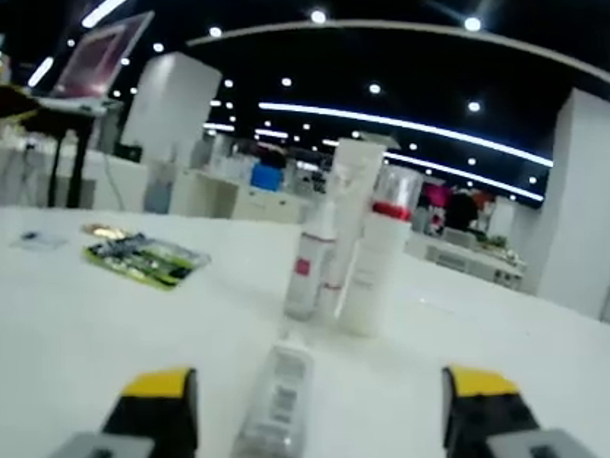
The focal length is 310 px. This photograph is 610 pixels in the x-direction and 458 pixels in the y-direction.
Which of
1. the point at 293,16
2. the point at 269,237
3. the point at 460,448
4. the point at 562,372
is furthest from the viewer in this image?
the point at 293,16

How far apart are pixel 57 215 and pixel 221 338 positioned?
0.369m

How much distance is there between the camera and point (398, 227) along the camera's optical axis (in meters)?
0.266

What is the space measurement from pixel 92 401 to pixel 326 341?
0.203m

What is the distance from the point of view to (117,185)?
174.7 centimetres

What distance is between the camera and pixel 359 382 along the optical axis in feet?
0.677

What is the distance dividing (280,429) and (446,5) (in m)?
2.911

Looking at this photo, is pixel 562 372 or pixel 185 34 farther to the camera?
pixel 185 34

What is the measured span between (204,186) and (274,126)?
214.1 centimetres

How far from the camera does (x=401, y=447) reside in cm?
14.0

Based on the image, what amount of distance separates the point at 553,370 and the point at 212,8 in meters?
4.166

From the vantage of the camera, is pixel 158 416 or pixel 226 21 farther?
pixel 226 21

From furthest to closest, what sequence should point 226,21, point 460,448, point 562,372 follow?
1. point 226,21
2. point 562,372
3. point 460,448

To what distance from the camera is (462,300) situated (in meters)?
0.556

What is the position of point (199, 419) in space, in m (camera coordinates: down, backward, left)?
(0.100, -0.133, 0.057)

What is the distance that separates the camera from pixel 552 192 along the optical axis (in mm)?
2153

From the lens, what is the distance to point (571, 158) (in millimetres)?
1782

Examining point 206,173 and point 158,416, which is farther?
point 206,173

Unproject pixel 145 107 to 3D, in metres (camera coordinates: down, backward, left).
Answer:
(-1.858, -3.976, 2.452)

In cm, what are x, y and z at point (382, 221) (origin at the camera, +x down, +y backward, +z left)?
(-0.7, -27.0, -7.0)

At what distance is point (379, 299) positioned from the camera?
0.908ft

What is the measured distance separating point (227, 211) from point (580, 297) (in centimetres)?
373.5

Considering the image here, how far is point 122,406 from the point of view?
0.069m
